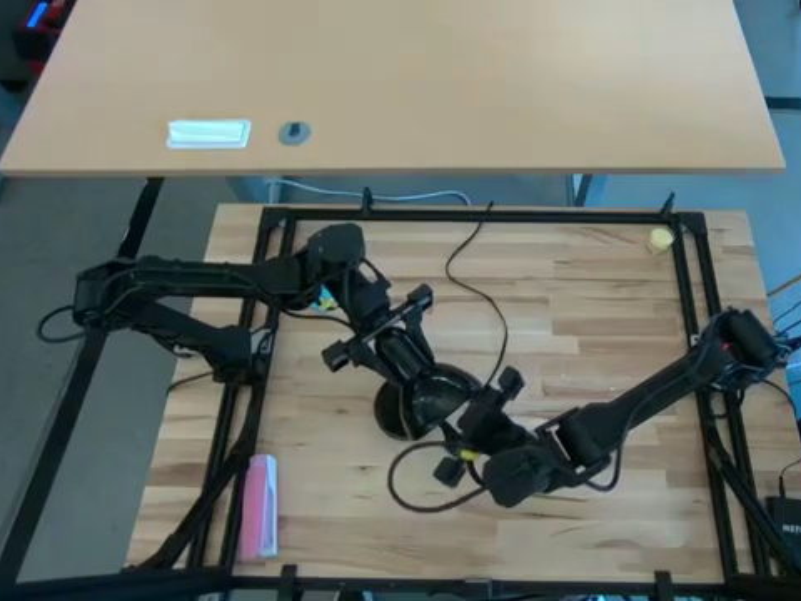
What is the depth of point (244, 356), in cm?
92.3
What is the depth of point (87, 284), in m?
0.689
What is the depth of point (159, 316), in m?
0.778
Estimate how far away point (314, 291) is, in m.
0.741
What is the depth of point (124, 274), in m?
0.723
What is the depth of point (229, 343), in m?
0.907
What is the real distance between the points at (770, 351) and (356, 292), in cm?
55.5
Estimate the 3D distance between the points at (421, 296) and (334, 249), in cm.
14.0
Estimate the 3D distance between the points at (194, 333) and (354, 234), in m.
0.335
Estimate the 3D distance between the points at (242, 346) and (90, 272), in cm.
27.6
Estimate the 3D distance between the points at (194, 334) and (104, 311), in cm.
16.5
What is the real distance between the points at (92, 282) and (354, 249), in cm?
34.1
